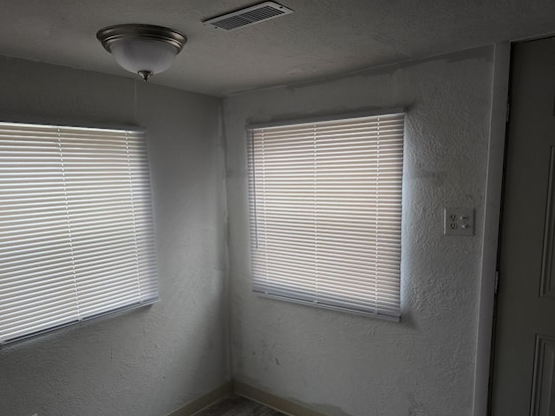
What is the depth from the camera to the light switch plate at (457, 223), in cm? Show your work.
Opposite edges: (443, 221), (474, 221)
Actual size across the line of sight: about 14.6 cm
Size in pixels = 474 - 443 = 31 px
Focal length: about 410 px
Distance from the camera = focal length * actual size / size in pixels = 410 * 14.6 / 31 = 193.1 cm
